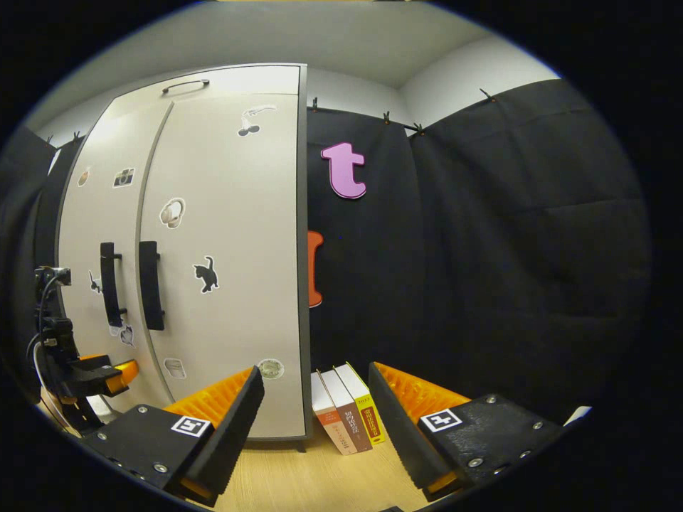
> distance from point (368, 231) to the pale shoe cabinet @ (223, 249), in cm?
Approximately 71 centimetres
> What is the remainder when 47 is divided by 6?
The remainder is 5, because 6 times 7 is 42 and 47 minus 42 is 5.
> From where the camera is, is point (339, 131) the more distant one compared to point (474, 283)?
Yep
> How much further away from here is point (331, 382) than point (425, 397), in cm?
Approximately 36 centimetres
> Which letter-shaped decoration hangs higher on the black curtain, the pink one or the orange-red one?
The pink one
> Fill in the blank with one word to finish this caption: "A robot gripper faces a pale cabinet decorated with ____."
Stickers
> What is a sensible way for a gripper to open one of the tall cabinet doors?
Pull its black handle gently
